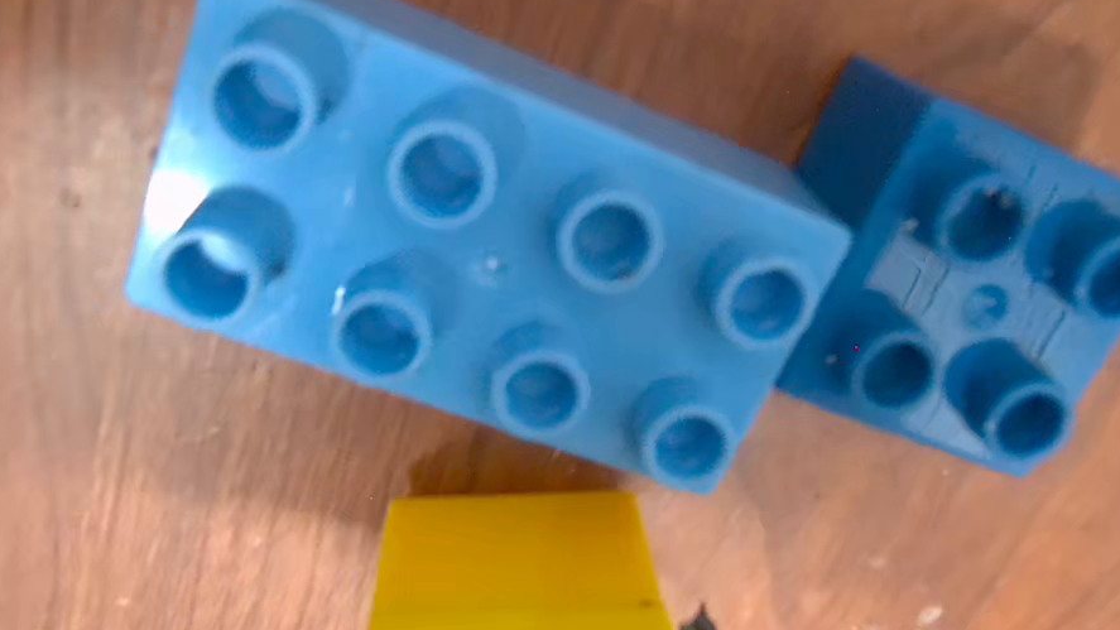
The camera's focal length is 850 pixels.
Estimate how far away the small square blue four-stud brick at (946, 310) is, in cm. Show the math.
Physical size ≈ 3.0 cm
Edge pixels: (892, 432), (1025, 134)
Size in pixels = sqrt((1025 - 892)^2 + (432 - 134)^2) = 326 px
Distance = focal length * physical size / size in pixels = 850 * 3.0 / 326 = 7.8 cm
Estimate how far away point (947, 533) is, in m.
0.12
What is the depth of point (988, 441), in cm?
8.6
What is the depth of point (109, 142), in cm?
9.4
